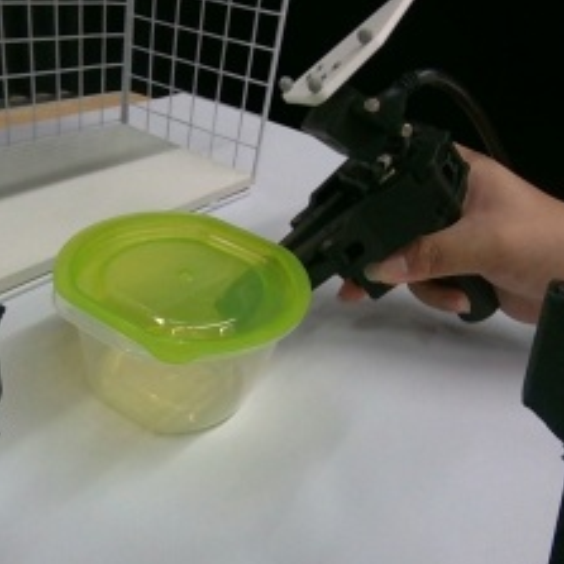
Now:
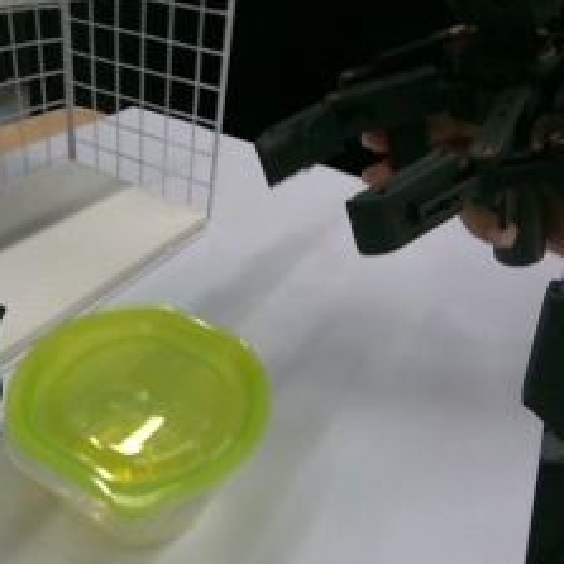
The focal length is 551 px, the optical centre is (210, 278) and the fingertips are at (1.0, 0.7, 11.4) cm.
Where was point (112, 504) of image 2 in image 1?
[153, 353]
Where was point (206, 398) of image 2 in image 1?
[248, 289]
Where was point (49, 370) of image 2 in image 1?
[98, 252]
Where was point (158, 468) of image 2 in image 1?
[200, 333]
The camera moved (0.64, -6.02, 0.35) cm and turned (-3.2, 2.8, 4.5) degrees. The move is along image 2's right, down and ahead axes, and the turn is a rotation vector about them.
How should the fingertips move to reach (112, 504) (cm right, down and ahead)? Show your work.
Match in image 1: (153, 353)
Lens distortion: small
Corrected for the turn = (153, 353) rotated by (3.2, -2.8, -4.5) degrees = (131, 328)
Parallax in y = 328 - 504 = -176 px
Pixels from centre = 328 - 278 = 50 px
Depth = (focal length * move down - pixels from centre * move ahead) / parallax = (551 * (-6.02) - 50 * 0.35) / (-176) = (-3317.02 - 17.5) / (-176) = -3334.52 / (-176) = 18.9 cm
Right of the camera = (x - centre x) * depth / focal length = (112 - 210) * 18.9 / 551 = -3.4 cm
Down from the camera = (y - centre y) * depth / focal length = (504 - 278) * 18.9 / 551 = 7.8 cm
From the fingertips = (right, down, depth) - fingertips = (-3.4, 7.8, 18.9) - (1.0, 0.7, 11.4) = (-4.4, 7.1, 7.5) cm
Would the fingertips close on that exact spot? no
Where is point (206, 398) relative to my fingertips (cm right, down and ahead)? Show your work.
Match in image 1: (248, 289)
Lens distortion: small
Corrected for the turn = (248, 289) rotated by (3.2, -2.8, -4.5) degrees = (221, 256)
Parallax in y = 256 - 398 = -142 px
Pixels from centre = 256 - 278 = -22 px
Depth = (focal length * move down - pixels from centre * move ahead) / parallax = (551 * (-6.02) - (-22) * 0.35) / (-142) = (-3317.02 - (-7.7)) / (-142) = -3309.32 / (-142) = 23.3 cm
Right of the camera = (x - centre x) * depth / focal length = (206 - 210) * 23.3 / 551 = -0.2 cm
Down from the camera = (y - centre y) * depth / focal length = (398 - 278) * 23.3 / 551 = 5.1 cm
From the fingertips = (right, down, depth) - fingertips = (-0.2, 5.1, 23.3) - (1.0, 0.7, 11.4) = (-1.2, 4.4, 11.9) cm
Would the fingertips close on that exact spot? no
